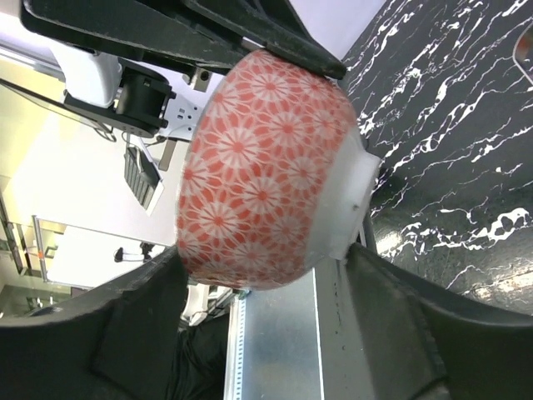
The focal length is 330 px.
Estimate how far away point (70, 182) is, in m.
2.19
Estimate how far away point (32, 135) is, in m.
3.12
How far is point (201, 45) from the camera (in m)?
0.13
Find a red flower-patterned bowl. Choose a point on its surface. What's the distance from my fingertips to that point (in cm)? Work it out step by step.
Where the fingertips would meet: at (265, 246), depth ≈ 14.9 cm
Red flower-patterned bowl: at (276, 122), depth ≈ 11.0 cm
Forward = object depth - fingertip depth = 11.0 - 14.9 = -3.9 cm
Right of the fingertips ≈ 0.4 cm
Down from the fingertips ≈ -4.6 cm
Distance = sqrt(forward^2 + right^2 + down^2) = sqrt((-3.9)^2 + 0.4^2 + (-4.6)^2) = 6.0 cm
